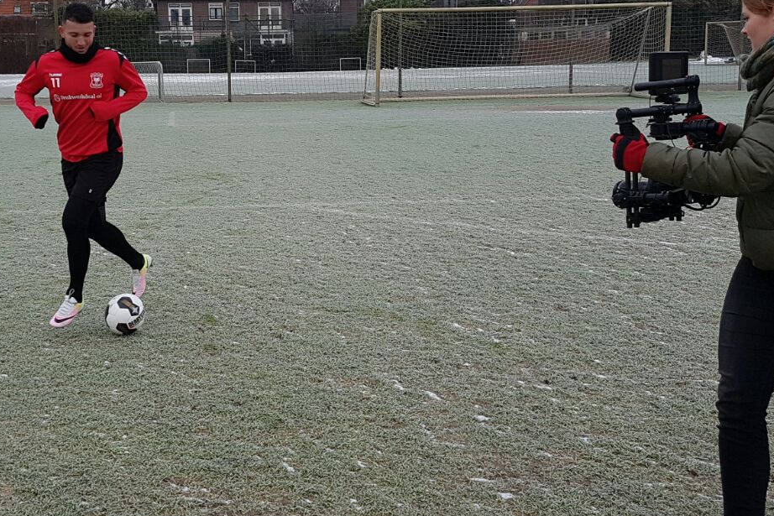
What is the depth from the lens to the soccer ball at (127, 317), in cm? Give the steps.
Edge pixels: (124, 293), (124, 335)
True size across the view ≈ 22.9 cm
Size in pixels = 335 − 293 = 42 px
Focal length ≈ 860 px
Depth = focal length × true size / size in pixels = 860 × 22.9 / 42 = 468.9 cm
